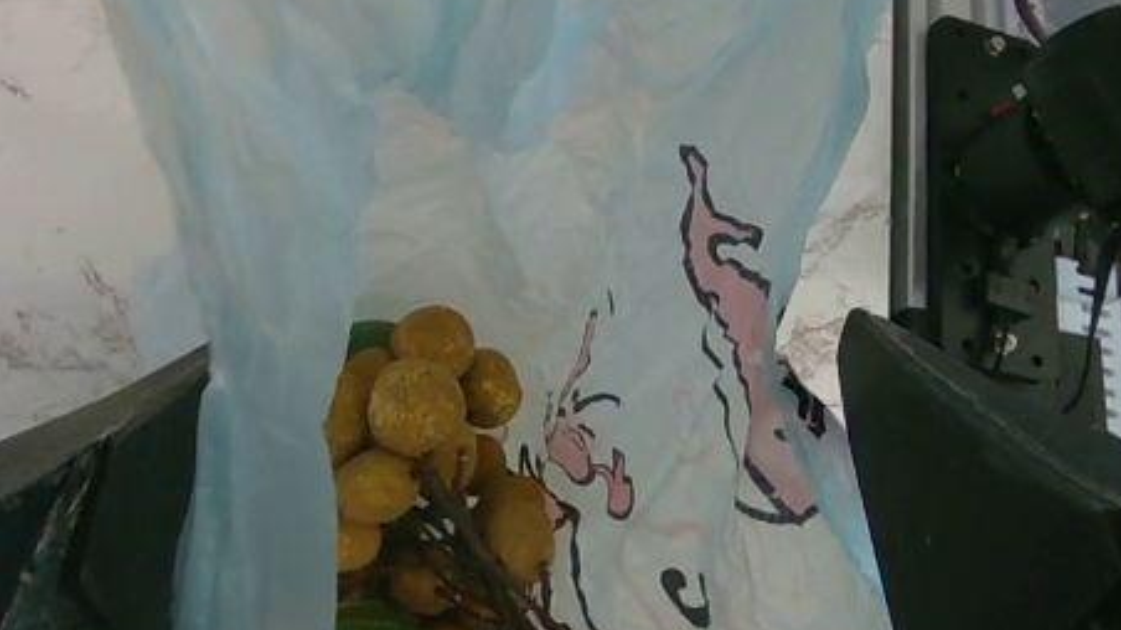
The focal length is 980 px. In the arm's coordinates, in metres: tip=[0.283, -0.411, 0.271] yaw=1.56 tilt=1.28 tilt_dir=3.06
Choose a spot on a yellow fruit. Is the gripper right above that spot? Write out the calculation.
Yellow fruit: at (380, 489)
Spot straight below the gripper: (439, 473)
Error right in the image ~ -0.016 m
Error up in the image ~ -0.005 m
Image right, in the arm's axes = (cos(yaw), sin(yaw)) = (cos(1.56), sin(1.56)) = (0.011, 1.000)
Image up, in the arm's axes = (-sin(yaw), cos(yaw)) = (-1.000, 0.011)
Move = error right * image right + error up * image up = -0.016 * (0.011, 1.000) + (-0.005) * (-1.000, 0.011) = (0.005, -0.016) m
Goal = tip + move = (0.283, -0.411) + (0.005, -0.016) = (0.288, -0.427) m
Length of the move = sqrt(0.005**2 + (-0.016)**2) = 0.017 m
Lined up (within 0.02 m)? 0.017 < 0.02, so yes
